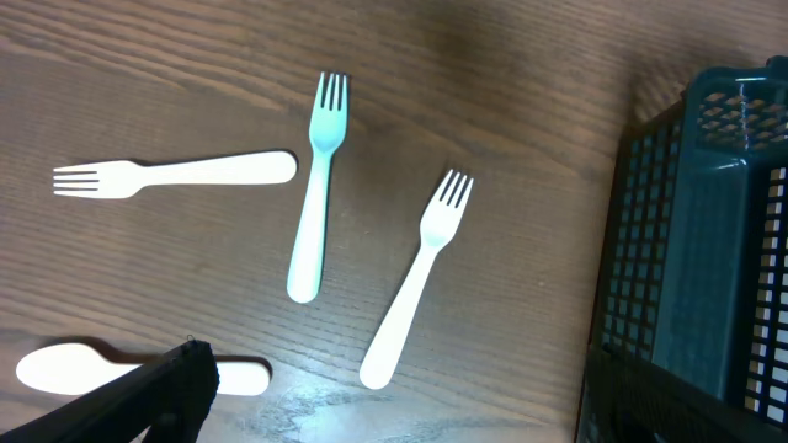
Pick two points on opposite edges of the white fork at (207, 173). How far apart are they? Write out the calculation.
Physical span ≈ 16.9 cm
Edge pixels: (55, 183), (296, 168)
Span in pixels = √((296 - 55)² + (183 - 168)²) = 241 px
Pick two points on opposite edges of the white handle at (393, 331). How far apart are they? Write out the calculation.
Physical span ≈ 10.6 cm
Edge pixels: (369, 386), (432, 248)
Span in pixels = √((432 - 369)² + (386 - 248)²) = 152 px
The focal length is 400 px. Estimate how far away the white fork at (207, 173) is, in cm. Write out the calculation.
Depth = focal length × physical span / span in pixels = 400 × 16.9 / 241 = 28.0 cm
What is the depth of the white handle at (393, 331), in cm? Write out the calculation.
Depth = focal length × physical span / span in pixels = 400 × 10.6 / 152 = 27.9 cm
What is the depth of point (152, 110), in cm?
28.4
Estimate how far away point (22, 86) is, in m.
0.28
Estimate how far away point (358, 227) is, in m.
0.29
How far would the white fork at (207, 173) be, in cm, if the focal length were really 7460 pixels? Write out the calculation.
Depth = focal length × physical span / span in pixels = 7460 × 16.9 / 241 = 523.1 cm
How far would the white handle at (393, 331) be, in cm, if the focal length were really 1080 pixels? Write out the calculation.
Depth = focal length × physical span / span in pixels = 1080 × 10.6 / 152 = 75.3 cm
